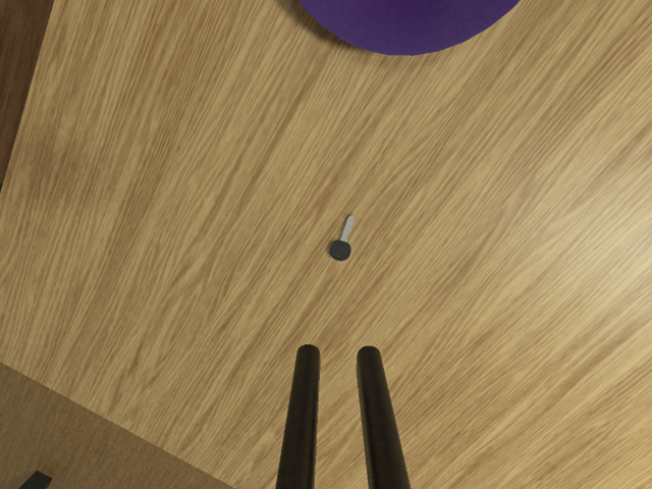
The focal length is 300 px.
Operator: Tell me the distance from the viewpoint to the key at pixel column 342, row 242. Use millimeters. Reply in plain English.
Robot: The camera is 283 mm from the key at pixel column 342, row 242.
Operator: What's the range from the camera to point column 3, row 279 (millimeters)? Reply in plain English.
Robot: Approximately 329 mm.
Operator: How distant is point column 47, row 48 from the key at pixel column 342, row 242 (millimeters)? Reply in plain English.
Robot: approx 303 mm
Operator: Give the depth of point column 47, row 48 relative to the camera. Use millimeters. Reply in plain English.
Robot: It's roughly 258 mm from the lens.
